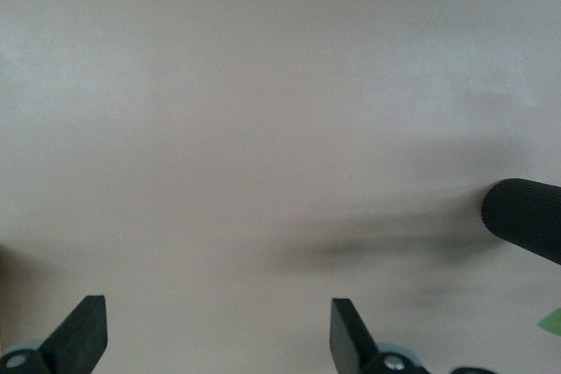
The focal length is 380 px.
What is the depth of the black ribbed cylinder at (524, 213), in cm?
53.5
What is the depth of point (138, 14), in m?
0.541
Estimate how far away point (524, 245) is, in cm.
50.5
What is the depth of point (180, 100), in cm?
55.7
